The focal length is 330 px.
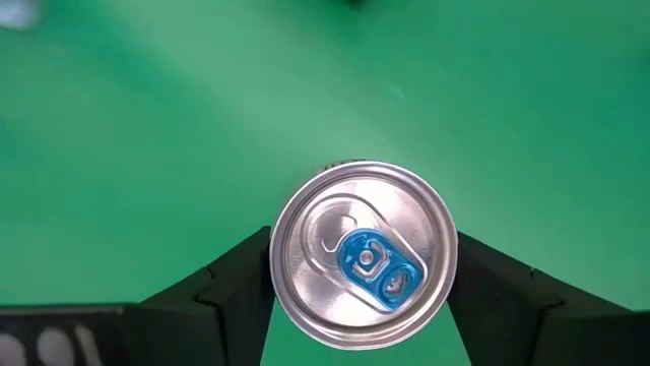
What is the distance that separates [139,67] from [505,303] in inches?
17.09

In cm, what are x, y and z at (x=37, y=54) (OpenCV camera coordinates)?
(-36.8, -16.2, 40.8)

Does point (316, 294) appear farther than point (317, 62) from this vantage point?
No

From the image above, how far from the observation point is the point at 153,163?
345mm

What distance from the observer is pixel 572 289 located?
2.55 inches

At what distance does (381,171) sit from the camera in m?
0.090

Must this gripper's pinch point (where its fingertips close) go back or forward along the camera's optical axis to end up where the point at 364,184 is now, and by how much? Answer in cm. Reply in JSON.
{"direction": "back", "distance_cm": 1.9}

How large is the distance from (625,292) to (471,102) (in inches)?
6.80

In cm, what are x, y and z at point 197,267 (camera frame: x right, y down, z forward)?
(-12.6, 8.1, 31.1)

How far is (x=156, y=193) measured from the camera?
0.335m

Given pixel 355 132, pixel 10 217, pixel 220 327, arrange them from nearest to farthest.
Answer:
pixel 220 327 < pixel 355 132 < pixel 10 217

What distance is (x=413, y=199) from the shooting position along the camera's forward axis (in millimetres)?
90

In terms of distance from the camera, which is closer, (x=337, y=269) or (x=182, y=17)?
(x=337, y=269)

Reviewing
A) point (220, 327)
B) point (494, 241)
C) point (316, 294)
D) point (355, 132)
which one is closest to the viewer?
point (220, 327)

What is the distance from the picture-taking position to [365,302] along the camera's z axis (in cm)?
8.5

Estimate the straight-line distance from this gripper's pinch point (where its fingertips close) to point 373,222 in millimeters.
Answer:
22

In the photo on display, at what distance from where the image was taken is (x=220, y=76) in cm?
35.8

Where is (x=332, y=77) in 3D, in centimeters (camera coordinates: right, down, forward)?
(0.3, -10.8, 33.4)

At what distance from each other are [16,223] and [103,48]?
222mm

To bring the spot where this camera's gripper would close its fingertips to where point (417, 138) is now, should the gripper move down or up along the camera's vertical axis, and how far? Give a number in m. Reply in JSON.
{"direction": "up", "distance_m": 0.056}

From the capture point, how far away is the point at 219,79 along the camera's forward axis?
0.357 metres

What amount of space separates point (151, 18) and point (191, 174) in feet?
0.697

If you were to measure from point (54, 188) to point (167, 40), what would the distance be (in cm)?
20.9

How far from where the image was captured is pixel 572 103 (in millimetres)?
258

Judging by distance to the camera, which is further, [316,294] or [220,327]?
[316,294]

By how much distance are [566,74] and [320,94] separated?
0.214 metres

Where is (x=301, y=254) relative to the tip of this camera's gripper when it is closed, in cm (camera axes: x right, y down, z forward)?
(-1.8, 0.0, -2.3)
